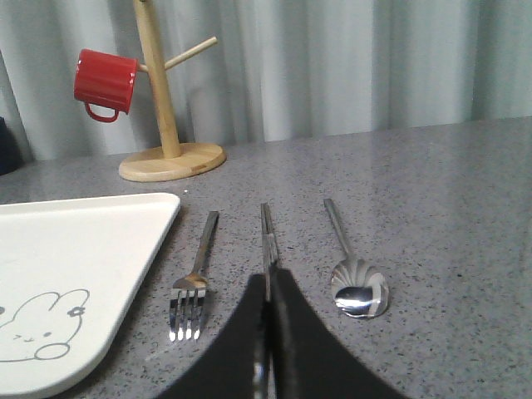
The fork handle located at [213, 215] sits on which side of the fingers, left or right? Left
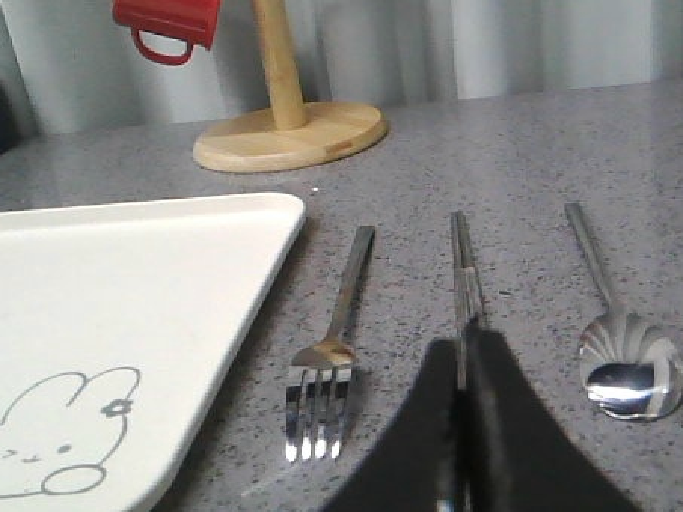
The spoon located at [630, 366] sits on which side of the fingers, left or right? Right
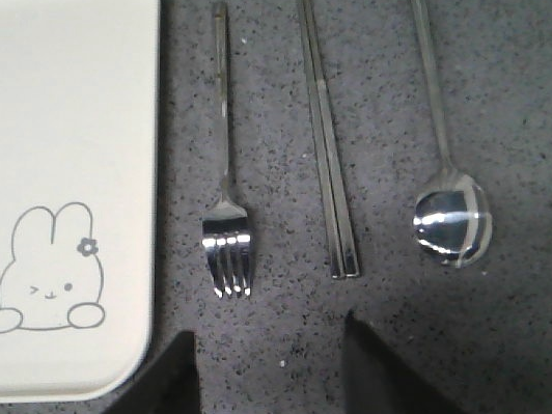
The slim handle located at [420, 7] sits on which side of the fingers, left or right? Right
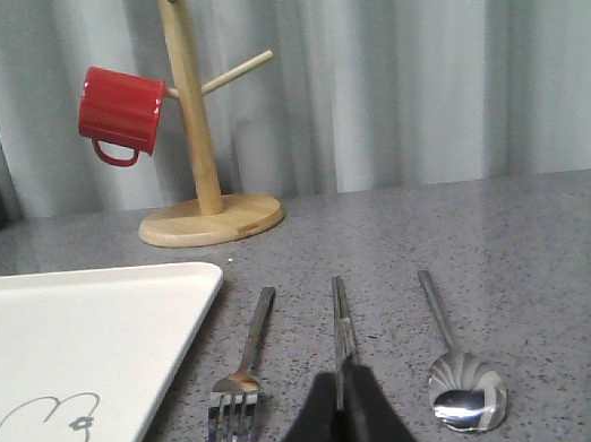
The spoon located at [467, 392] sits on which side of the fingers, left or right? Right
